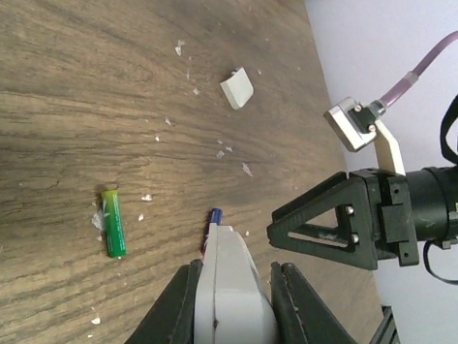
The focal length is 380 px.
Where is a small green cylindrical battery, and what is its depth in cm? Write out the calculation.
Position in the image: (116, 244)
Edges: (109, 190), (118, 257)
Size in pixels = √((118 − 109)² + (257 − 190)²) = 68 px
Actual size ≈ 4.3 cm
Distance from the camera = focal length × actual size ÷ size in pixels = 380 × 4.3 ÷ 68 = 24.0 cm
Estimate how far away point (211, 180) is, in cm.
35.9
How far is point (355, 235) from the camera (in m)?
0.270
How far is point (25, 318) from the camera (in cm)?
19.0
